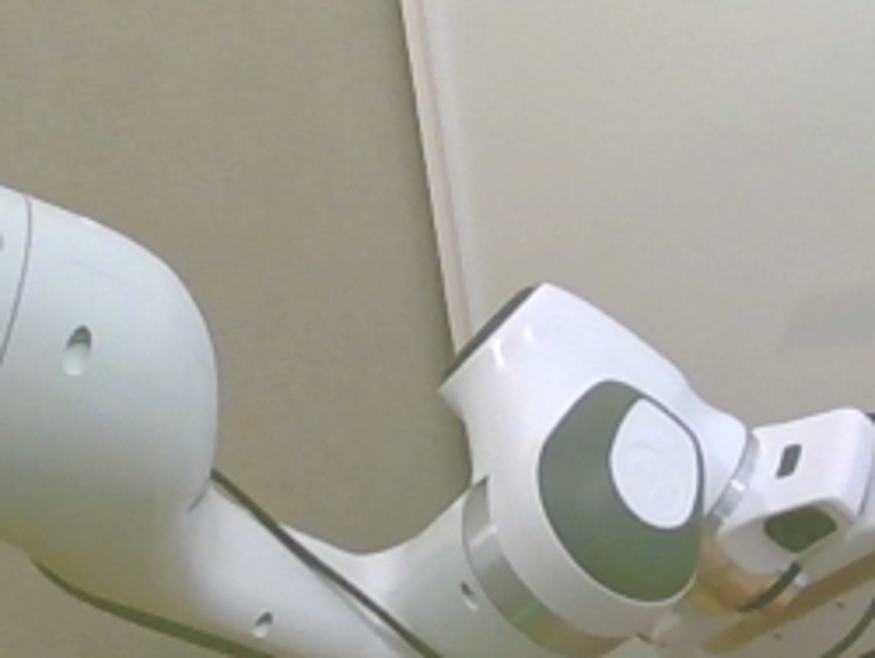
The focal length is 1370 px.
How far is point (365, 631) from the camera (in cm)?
60.8
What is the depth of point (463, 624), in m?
0.579
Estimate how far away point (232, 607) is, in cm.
56.4
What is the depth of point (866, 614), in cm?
67.2
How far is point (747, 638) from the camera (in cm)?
71.1
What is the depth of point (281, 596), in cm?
58.0
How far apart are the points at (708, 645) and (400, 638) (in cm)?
19.5
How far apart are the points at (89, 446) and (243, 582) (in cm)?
14.1
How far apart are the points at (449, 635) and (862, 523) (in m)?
0.193
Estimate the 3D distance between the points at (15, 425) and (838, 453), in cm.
35.8
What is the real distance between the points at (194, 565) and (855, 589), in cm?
31.3
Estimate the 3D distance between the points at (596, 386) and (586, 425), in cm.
3.8
